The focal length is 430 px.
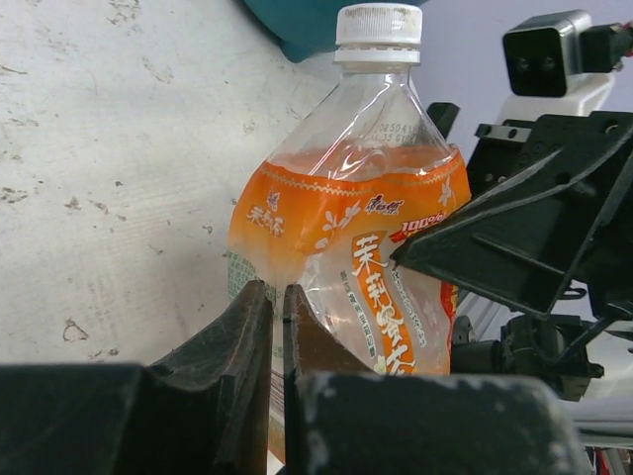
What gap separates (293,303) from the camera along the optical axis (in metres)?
0.118

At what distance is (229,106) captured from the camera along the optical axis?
0.361m

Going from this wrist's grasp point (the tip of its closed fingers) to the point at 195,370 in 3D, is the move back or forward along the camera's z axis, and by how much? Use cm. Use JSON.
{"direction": "back", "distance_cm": 7.5}

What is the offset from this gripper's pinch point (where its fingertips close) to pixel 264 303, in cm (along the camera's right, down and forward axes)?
(-0.1, 0.0, -2.9)

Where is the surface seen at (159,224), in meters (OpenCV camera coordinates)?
(-0.104, -0.009, 0.278)

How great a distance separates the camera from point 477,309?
647 millimetres

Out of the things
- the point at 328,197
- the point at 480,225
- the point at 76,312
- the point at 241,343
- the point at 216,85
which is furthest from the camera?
the point at 216,85

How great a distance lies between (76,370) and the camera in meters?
0.033

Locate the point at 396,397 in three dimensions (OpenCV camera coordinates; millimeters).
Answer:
(6, 12, 33)

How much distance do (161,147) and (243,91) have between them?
0.382 feet

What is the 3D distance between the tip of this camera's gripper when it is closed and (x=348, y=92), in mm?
75

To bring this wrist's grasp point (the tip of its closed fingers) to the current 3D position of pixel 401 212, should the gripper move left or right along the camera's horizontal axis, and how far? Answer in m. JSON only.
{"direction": "right", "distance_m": 0.046}

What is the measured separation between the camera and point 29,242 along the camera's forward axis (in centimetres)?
21.5

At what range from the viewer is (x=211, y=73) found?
35.5cm

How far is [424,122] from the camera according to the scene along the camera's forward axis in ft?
0.538

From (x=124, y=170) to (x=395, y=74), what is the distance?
0.190m

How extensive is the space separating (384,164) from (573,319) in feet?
1.269

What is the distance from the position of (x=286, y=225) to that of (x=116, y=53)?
0.755 ft

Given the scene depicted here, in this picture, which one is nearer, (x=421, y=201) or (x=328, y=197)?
(x=328, y=197)

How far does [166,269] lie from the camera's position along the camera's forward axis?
0.898ft

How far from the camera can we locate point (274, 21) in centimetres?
39.8

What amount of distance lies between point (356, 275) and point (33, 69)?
0.746 feet

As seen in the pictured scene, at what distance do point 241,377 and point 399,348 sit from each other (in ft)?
0.370

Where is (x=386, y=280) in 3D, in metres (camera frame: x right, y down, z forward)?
(0.028, 0.017, 0.173)

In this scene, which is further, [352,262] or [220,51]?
[220,51]

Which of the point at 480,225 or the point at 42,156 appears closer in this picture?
the point at 480,225

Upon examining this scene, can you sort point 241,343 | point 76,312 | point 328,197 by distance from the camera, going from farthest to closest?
point 76,312 > point 328,197 > point 241,343
